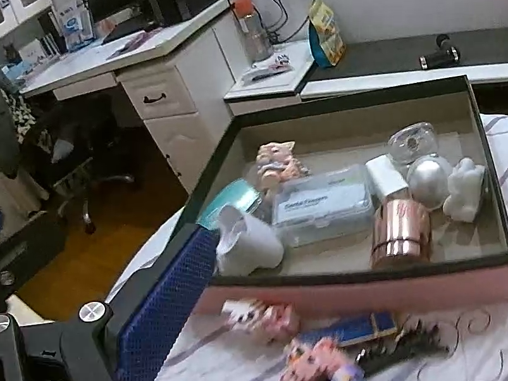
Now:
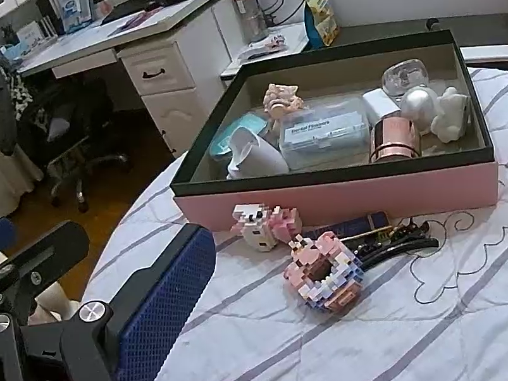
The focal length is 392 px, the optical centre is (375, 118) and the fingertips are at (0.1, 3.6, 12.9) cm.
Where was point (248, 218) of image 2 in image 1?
[238, 319]
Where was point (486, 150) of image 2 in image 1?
[506, 253]
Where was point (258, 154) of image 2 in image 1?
[247, 241]
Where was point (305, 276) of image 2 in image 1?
out of view
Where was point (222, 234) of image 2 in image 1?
[214, 318]
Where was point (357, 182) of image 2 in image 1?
[359, 286]
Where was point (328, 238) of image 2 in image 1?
[326, 348]
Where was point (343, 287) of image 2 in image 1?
out of view
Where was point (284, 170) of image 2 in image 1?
[279, 256]
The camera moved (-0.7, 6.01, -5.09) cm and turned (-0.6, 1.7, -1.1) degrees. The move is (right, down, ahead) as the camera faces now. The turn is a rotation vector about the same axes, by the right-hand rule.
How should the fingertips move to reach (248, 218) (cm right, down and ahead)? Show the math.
In image 1: (238, 319)
Lens distortion: too large to triangulate
Depth ≈ 29.0 cm
Right of the camera ≈ -9.9 cm
Down from the camera ≈ 7.9 cm
From the fingertips = (right, down, depth) - fingertips = (-9.9, 7.9, 29.0) - (0.1, 3.6, 12.9) = (-10.0, 4.3, 16.1) cm
Between the fingers? no
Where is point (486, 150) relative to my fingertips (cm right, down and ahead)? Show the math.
In image 1: (506, 253)
Lens distortion: too large to triangulate
Depth ≈ 27.7 cm
Right of the camera ≈ 8.1 cm
Down from the camera ≈ 2.3 cm
From the fingertips = (right, down, depth) - fingertips = (8.1, 2.3, 27.7) - (0.1, 3.6, 12.9) = (8.0, -1.3, 14.8) cm
Between the fingers? no
